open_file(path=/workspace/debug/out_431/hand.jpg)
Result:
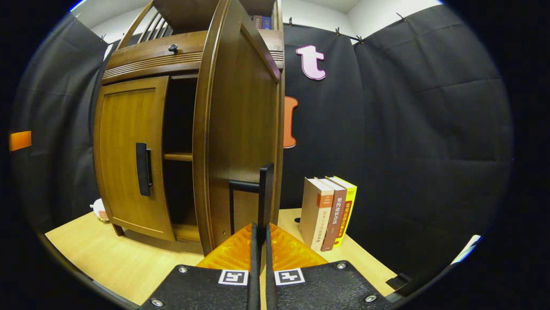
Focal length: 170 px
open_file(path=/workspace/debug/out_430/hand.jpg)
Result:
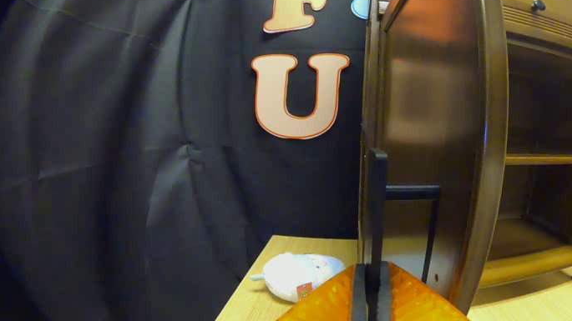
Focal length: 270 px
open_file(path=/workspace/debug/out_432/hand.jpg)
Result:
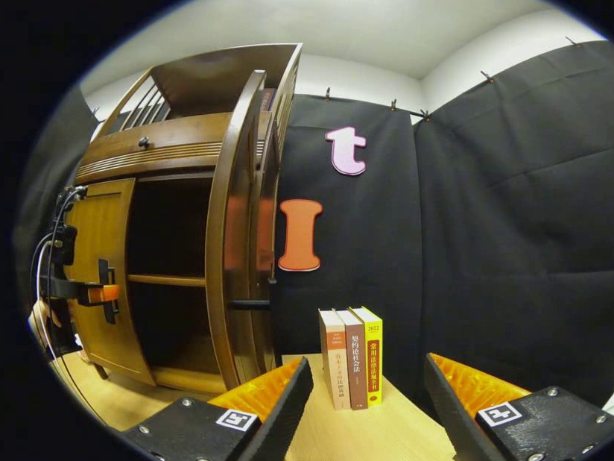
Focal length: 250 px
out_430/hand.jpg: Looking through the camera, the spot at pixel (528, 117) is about 534mm away.
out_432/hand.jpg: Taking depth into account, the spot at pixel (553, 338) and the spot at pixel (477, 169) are 859mm apart.
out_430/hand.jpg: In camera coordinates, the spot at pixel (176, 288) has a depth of 802mm.
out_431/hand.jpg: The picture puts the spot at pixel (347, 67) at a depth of 1088mm.
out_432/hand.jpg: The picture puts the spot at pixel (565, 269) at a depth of 392mm.
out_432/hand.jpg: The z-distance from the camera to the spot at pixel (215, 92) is 821mm.
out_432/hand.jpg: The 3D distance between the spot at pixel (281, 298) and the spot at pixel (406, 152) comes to 1125mm.
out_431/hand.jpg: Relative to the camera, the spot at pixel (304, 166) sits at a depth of 1083mm.
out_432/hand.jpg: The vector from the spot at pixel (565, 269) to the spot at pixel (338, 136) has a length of 1248mm.
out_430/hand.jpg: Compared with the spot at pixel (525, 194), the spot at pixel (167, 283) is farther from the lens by 217mm.
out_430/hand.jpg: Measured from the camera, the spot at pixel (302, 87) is 849mm away.
